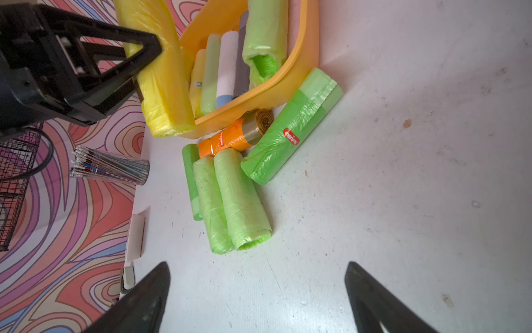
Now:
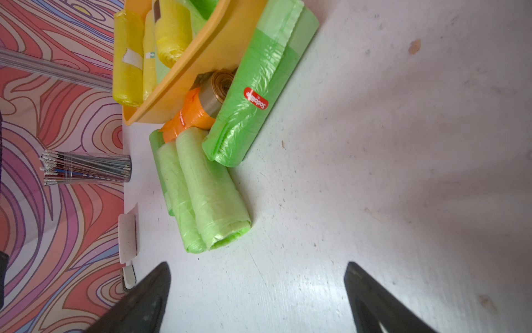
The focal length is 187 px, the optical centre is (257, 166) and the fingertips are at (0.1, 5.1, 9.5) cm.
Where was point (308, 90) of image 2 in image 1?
[330, 136]
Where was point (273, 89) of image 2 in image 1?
[305, 132]
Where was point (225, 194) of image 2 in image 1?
[254, 206]
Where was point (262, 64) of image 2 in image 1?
[300, 115]
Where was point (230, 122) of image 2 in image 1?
[269, 151]
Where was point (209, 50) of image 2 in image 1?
[260, 97]
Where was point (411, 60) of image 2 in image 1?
[404, 131]
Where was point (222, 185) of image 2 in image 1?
[252, 198]
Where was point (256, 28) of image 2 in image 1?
[298, 90]
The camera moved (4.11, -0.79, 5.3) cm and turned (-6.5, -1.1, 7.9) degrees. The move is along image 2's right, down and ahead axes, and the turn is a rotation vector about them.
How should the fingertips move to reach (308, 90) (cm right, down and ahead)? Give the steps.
Same point in image 1: (330, 136)
Lens distortion: small
Without the rotation = (330, 136) rotated by (6.5, 1.1, -7.9) degrees = (330, 103)
Disparity in x = 330 - 308 = 22 px
Pixels from centre = 330 - 257 = 73 px
Depth = (focal length · move right - pixels from centre · move ahead) / disparity = (187 · 4.11 - 73 · 5.3) / 22 = (768.57 - 386.9) / 22 = 381.67 / 22 = 17.3 cm
Right of the camera ≈ 4.9 cm
Down from the camera ≈ -6.6 cm
From the fingertips = (right, down, depth) - fingertips = (4.9, -6.6, 17.3) - (0.1, 5.1, 9.5) = (4.8, -11.7, 7.8) cm
Is that point where the fingertips would close? no
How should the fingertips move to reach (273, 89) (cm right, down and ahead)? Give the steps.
Same point in image 1: (305, 132)
Lens distortion: small
Without the rotation = (305, 132) rotated by (6.5, 1.1, -7.9) degrees = (304, 103)
Disparity in x = 304 - 273 = 31 px
Pixels from centre = 304 - 257 = 47 px
Depth = (focal length · move right - pixels from centre · move ahead) / disparity = (187 · 4.11 - 47 · 5.3) / 31 = (768.57 - 249.1) / 31 = 519.47 / 31 = 16.8 cm
Right of the camera ≈ 1.5 cm
Down from the camera ≈ -6.4 cm
From the fingertips = (right, down, depth) - fingertips = (1.5, -6.4, 16.8) - (0.1, 5.1, 9.5) = (1.4, -11.5, 7.3) cm
Is that point where the fingertips would close? no
